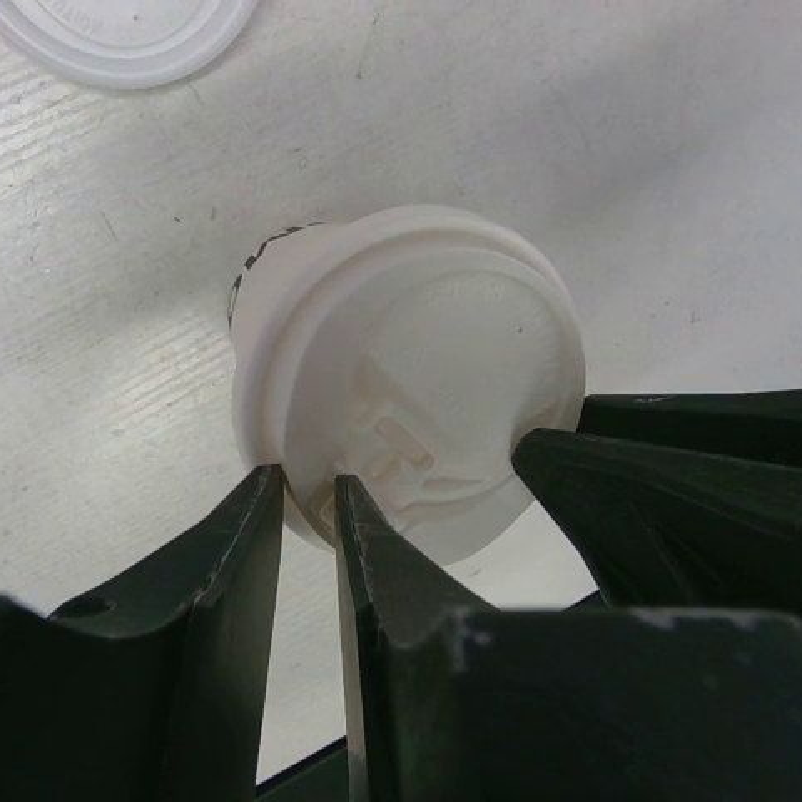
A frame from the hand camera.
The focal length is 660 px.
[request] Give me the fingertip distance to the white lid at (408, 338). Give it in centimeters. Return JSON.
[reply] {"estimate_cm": 4.0}
